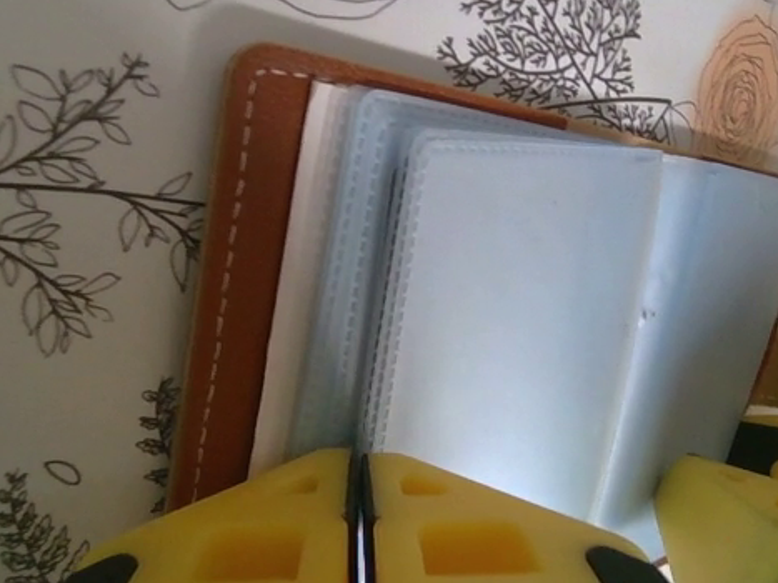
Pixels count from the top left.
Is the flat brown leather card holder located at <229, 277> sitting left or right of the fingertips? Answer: left
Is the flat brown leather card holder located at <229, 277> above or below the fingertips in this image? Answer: above
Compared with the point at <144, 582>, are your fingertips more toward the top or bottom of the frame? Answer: top
